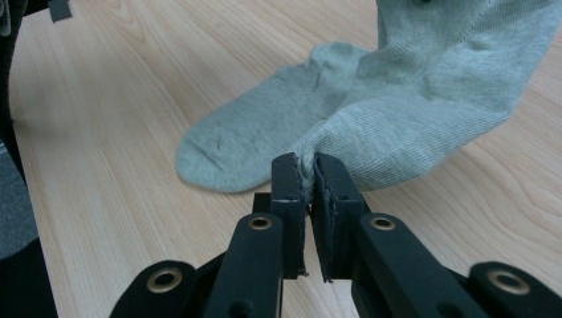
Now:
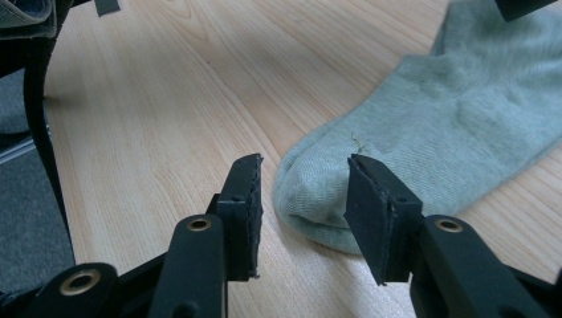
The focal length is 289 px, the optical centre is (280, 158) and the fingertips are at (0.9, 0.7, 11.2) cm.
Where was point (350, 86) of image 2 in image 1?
[251, 75]
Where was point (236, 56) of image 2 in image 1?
[166, 53]
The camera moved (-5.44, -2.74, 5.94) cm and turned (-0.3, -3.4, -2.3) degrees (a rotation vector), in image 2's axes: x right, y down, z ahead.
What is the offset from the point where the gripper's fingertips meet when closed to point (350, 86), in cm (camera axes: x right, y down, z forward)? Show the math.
Same point in image 1: (251, 75)
Lens distortion: small
Without the rotation = (251, 75) rotated by (0.3, 3.4, 2.3) degrees = (272, 73)
Parallax in x = 272 - 350 = -78 px
Pixels from centre = 272 - 280 = -8 px
Depth = (focal length * move right - pixels from centre * move ahead) / parallax = (289 * (-5.44) - (-8) * 5.94) / (-78) = (-1572.16 - (-47.52)) / (-78) = -1524.64 / (-78) = 19.5 cm
Right of the camera = (x - centre x) * depth / focal length = (350 - 280) * 19.5 / 289 = 4.7 cm
Down from the camera = (y - centre y) * depth / focal length = (86 - 158) * 19.5 / 289 = -4.9 cm
Offset = (right, down, depth) - fingertips = (4.7, -4.9, 19.5) - (0.9, 0.7, 11.2) = (3.8, -5.6, 8.3) cm
Would closing now pinch that exact spot? no
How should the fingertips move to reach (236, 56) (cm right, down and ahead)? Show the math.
Same point in image 1: (166, 53)
Lens distortion: small
Without the rotation = (166, 53) rotated by (0.3, 3.4, 2.3) degrees = (189, 49)
Parallax in x = 189 - 236 = -47 px
Pixels from centre = 189 - 280 = -91 px
Depth = (focal length * move right - pixels from centre * move ahead) / parallax = (289 * (-5.44) - (-91) * 5.94) / (-47) = (-1572.16 - (-540.54)) / (-47) = -1031.62 / (-47) = 21.9 cm
Right of the camera = (x - centre x) * depth / focal length = (236 - 280) * 21.9 / 289 = -3.3 cm
Down from the camera = (y - centre y) * depth / focal length = (56 - 158) * 21.9 / 289 = -7.7 cm
Offset = (right, down, depth) - fingertips = (-3.3, -7.7, 21.9) - (0.9, 0.7, 11.2) = (-4.2, -8.4, 10.7) cm
Would closing now pinch that exact spot? no
